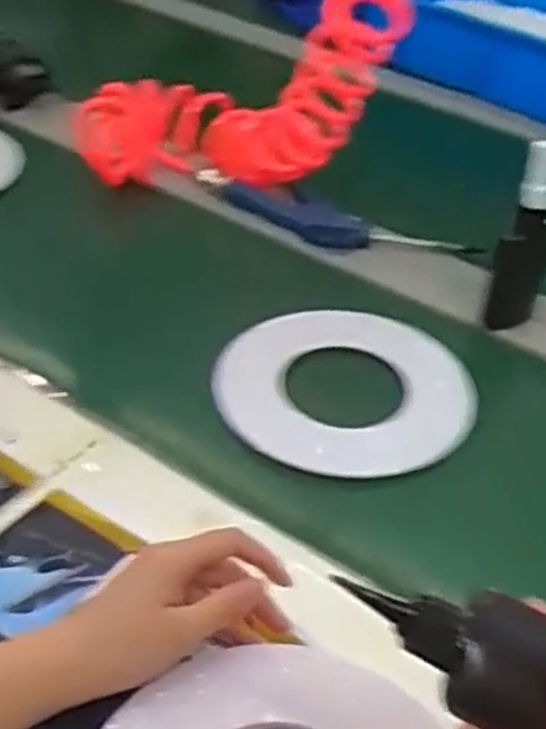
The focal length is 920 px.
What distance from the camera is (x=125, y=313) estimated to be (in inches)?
36.61

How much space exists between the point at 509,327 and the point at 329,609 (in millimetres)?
331

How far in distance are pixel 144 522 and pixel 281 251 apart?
379 millimetres

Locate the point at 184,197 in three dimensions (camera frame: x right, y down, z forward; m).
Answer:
(-0.090, -0.166, 0.956)

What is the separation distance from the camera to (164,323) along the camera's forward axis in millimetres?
923

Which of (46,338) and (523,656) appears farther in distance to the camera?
(46,338)

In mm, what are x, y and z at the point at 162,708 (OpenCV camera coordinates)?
(-57, 178, 459)

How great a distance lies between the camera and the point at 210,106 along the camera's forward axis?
38.42 inches

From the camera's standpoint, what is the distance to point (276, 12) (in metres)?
1.45

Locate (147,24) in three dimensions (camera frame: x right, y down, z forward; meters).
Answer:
(-0.182, -0.488, 1.397)

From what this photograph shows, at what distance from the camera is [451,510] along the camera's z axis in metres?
0.65

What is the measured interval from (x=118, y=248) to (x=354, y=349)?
1.015 ft

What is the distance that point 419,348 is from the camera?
75.5cm

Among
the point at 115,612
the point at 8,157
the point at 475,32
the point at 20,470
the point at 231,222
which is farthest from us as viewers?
the point at 475,32

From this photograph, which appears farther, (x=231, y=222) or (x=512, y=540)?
(x=231, y=222)

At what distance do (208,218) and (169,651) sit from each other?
21.55 inches

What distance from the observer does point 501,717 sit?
1.178ft

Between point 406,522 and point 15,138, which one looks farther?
point 15,138

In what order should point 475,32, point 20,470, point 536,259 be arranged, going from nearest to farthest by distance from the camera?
1. point 20,470
2. point 536,259
3. point 475,32

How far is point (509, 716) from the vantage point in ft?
1.18

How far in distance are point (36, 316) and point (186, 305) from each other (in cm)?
15.5

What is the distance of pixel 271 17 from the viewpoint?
1456 mm

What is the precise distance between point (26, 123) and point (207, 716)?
794mm
